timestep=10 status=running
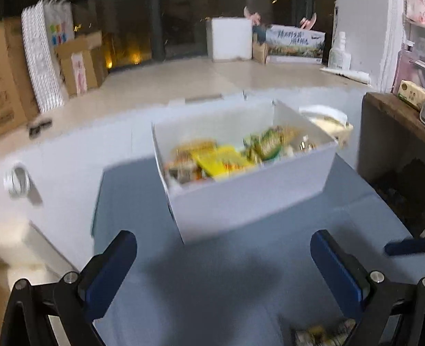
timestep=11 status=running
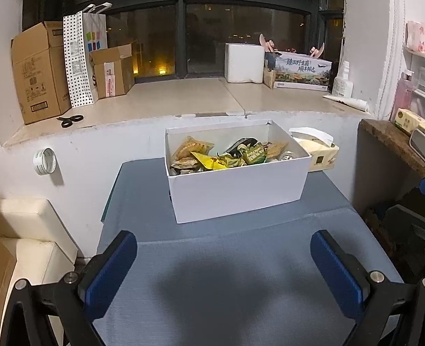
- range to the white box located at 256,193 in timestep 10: 30.3 cm
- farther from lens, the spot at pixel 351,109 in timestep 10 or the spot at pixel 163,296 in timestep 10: the spot at pixel 351,109 in timestep 10
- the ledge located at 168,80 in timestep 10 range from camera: 59.1 cm
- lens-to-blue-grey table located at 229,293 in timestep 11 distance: 29.4 cm
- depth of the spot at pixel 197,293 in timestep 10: 25.9 cm
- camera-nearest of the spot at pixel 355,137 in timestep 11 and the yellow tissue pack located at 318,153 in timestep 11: the yellow tissue pack located at 318,153 in timestep 11
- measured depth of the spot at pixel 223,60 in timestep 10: 75.2 cm
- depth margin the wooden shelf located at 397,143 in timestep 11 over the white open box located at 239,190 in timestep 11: 7.9 cm
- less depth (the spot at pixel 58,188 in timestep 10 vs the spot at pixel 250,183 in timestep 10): the spot at pixel 250,183 in timestep 10
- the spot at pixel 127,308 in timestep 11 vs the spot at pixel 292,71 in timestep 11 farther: the spot at pixel 292,71 in timestep 11
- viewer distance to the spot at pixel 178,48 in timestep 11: 90.0 cm
